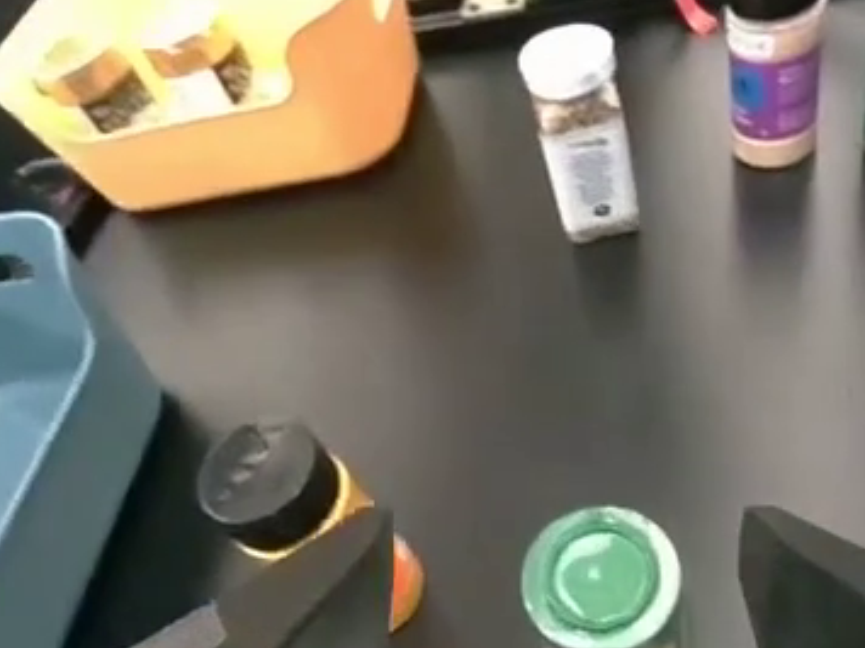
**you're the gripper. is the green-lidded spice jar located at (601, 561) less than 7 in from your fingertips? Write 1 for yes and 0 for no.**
1

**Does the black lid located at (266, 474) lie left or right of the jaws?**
Going by the photo, left.

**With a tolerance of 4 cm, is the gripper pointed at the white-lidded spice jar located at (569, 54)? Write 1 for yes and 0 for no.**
0

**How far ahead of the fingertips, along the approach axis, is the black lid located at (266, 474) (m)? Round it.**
Around 0.15 m to go.

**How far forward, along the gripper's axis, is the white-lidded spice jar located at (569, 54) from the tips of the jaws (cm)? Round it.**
About 32 cm.

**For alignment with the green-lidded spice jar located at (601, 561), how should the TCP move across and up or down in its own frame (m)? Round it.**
You'd move 0.02 m to the right and 0.06 m down.

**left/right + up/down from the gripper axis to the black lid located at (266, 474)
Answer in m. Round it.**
To center the black lid located at (266, 474) on the tool axis, the gripper moves 0.09 m to the left and 0.06 m down.

